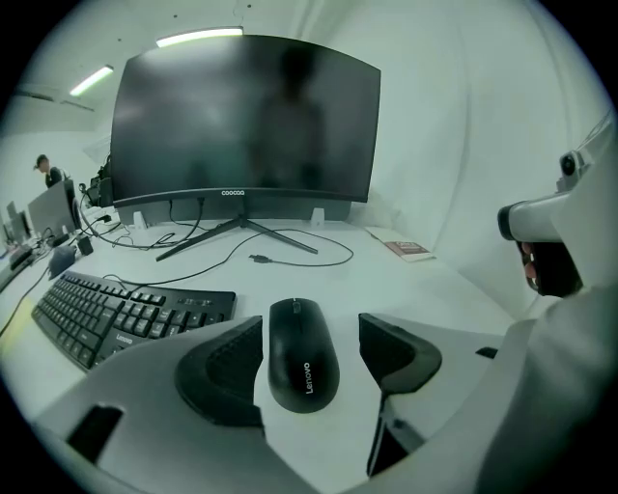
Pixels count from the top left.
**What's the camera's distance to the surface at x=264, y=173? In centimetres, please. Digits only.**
25.2

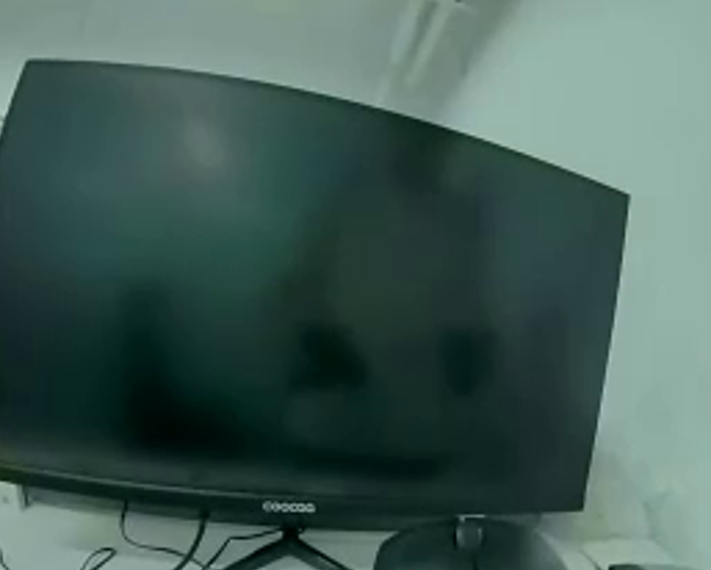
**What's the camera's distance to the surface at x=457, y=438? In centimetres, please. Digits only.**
34.9

